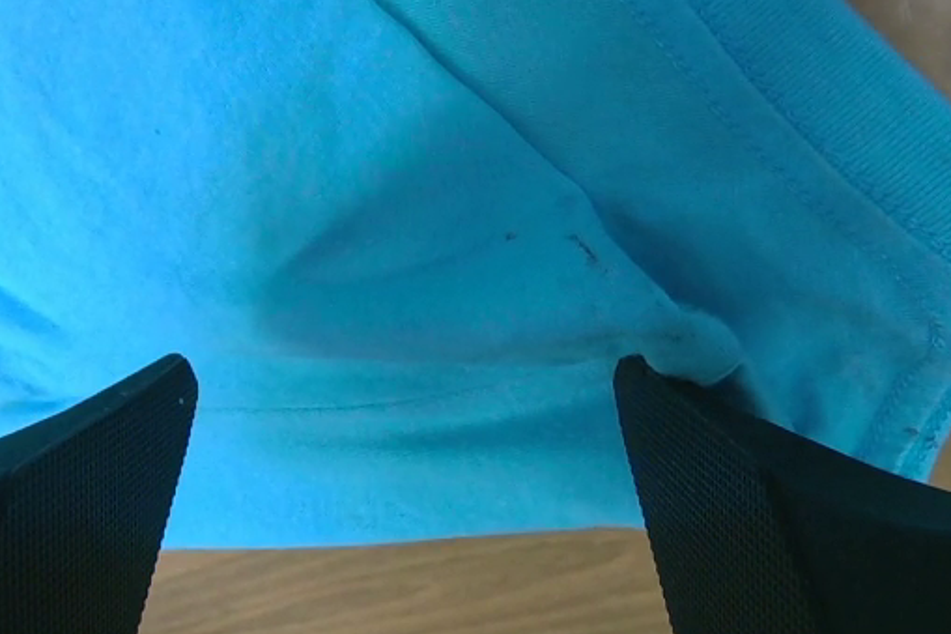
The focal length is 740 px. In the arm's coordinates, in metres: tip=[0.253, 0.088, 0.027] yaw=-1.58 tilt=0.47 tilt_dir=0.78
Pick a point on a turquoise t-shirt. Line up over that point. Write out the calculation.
Turquoise t-shirt: pixel (398, 120)
Where the gripper would land: (416, 346)
Gap right in the picture ≈ -0.002 m
Gap up in the picture ≈ 0.049 m
Picture right, in the arm's axes = (cos(yaw), sin(yaw)) = (cos(-1.58), sin(-1.58)) = (-0.009, -1.000)
Picture up, in the arm's axes = (-sin(yaw), cos(yaw)) = (1.000, -0.009)
Move = gap right × picture right + gap up × picture up = -0.002 × (-0.009, -1.000) + 0.049 × (1.000, -0.009) = (0.049, 0.002) m
New position = tip + move = (0.253, 0.088) + (0.049, 0.002) = (0.302, 0.090) m
Length of the move = √(0.049² + 0.002²) = 0.049 m
Lined up already (within 0.02 m)? 0.049 ≥ 0.02, so no
